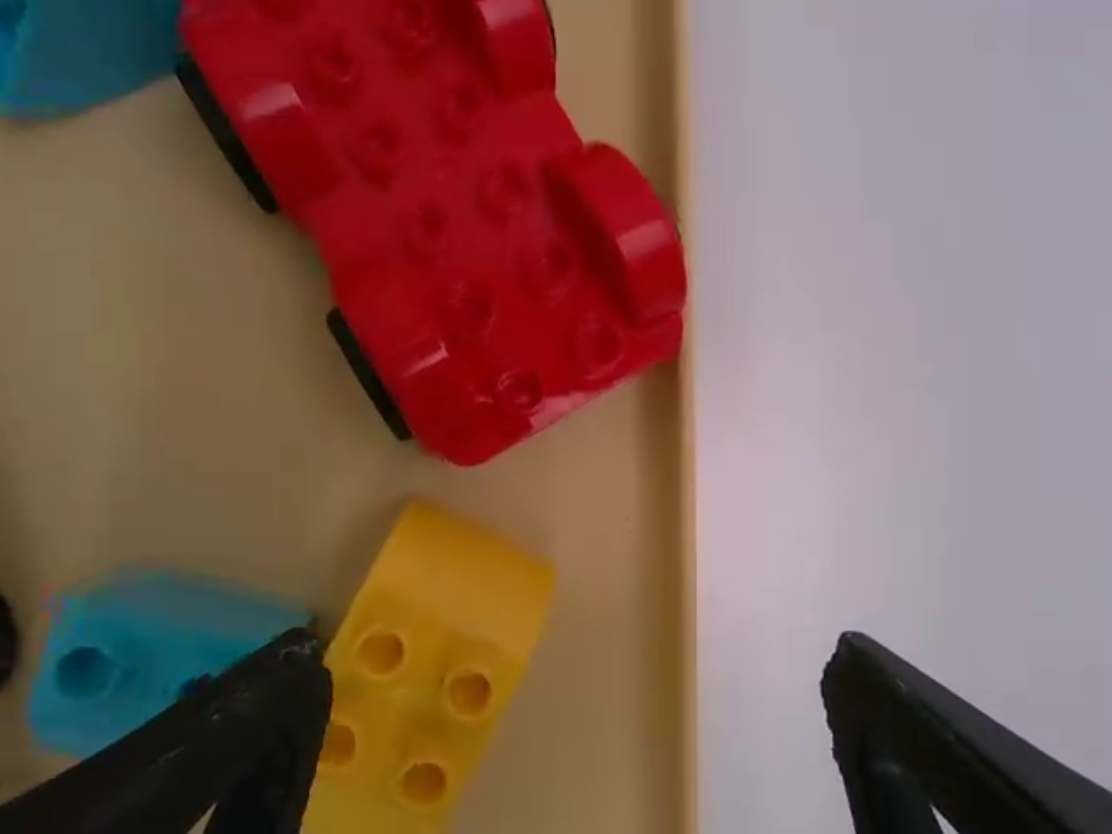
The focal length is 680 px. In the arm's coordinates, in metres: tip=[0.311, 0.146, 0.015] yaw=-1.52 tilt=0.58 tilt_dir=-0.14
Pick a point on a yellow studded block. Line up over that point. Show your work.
Yellow studded block: pixel (426, 678)
Where the gripper would land: (554, 631)
Gap right in the picture ≈ -0.022 m
Gap up in the picture ≈ -0.006 m
Picture right, in the arm's axes = (cos(yaw), sin(yaw)) = (cos(-1.52), sin(-1.52)) = (0.051, -0.999)
Picture up, in the arm's axes = (-sin(yaw), cos(yaw)) = (0.999, 0.051)
Move = gap right * picture right + gap up * picture up = -0.022 * (0.051, -0.999) + (-0.006) * (0.999, 0.051) = (-0.007, 0.022) m
Goal = tip + move = (0.311, 0.146) + (-0.007, 0.022) = (0.304, 0.168) m
Length of the move = sqrt((-0.007)^2 + 0.022^2) = 0.023 m
Lined up before moving (within 0.02 m)? 0.023 >= 0.02, so no
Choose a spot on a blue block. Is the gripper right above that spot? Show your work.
Blue block: pixel (148, 657)
Where the gripper would land: (554, 631)
Gap right in the picture ≈ -0.065 m
Gap up in the picture ≈ -0.001 m
Picture right, in the arm's axes = (cos(yaw), sin(yaw)) = (cos(-1.52), sin(-1.52)) = (0.051, -0.999)
Picture up, in the arm's axes = (-sin(yaw), cos(yaw)) = (0.999, 0.051)
Move = gap right * picture right + gap up * picture up = -0.065 * (0.051, -0.999) + (-0.001) * (0.999, 0.051) = (-0.004, 0.065) m
Goal = tip + move = (0.311, 0.146) + (-0.004, 0.065) = (0.307, 0.211) m
Length of the move = sqrt((-0.004)^2 + 0.065^2) = 0.065 m
Lined up (within 0.02 m)? 0.065 >= 0.02, so no
